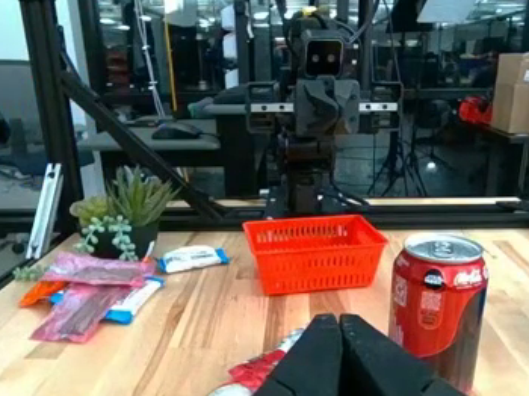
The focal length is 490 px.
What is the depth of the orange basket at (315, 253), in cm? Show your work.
Actual span: about 14.2 cm
Edge pixels: (256, 258), (383, 249)
Span in pixels = sqrt((383 - 256)^2 + (258 - 249)^2) = 127 px
Distance = focal length * actual span / span in pixels = 490 * 14.2 / 127 = 54.8 cm
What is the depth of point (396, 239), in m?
0.718
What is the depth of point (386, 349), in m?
0.085
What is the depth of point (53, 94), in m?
0.682
